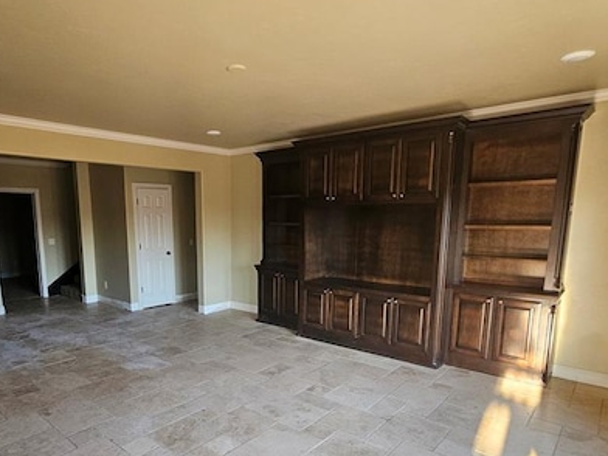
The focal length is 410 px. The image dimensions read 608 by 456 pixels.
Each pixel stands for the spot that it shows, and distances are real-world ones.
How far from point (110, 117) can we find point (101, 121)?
30 centimetres

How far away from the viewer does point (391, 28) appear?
263 cm

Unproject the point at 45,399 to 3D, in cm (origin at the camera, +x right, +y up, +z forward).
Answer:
(-221, -146, 313)

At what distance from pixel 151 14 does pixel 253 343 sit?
3703 millimetres

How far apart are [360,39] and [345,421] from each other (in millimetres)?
2647

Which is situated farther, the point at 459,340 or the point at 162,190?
the point at 162,190

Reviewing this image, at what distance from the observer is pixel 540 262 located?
436 centimetres

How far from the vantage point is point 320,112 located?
4.48 m

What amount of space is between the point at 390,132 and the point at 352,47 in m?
1.89

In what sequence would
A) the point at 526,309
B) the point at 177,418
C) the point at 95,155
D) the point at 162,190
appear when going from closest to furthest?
the point at 177,418
the point at 526,309
the point at 95,155
the point at 162,190

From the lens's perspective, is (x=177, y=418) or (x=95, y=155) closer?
(x=177, y=418)

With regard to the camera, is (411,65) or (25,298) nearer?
(411,65)

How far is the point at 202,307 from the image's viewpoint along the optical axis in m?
6.44

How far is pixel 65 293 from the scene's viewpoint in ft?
23.9

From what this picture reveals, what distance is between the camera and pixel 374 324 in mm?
4727

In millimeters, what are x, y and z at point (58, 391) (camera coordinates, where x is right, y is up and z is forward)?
(-2197, -1458, 3285)

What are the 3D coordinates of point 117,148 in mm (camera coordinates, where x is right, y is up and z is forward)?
(-2435, 1010, 5251)

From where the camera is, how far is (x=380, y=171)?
15.7ft

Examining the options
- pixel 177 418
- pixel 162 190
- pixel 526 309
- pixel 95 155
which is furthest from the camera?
pixel 162 190

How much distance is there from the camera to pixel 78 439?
8.44 ft

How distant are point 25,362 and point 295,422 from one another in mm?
3031

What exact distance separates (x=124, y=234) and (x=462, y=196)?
15.9 ft

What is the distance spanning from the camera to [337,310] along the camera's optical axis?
501cm
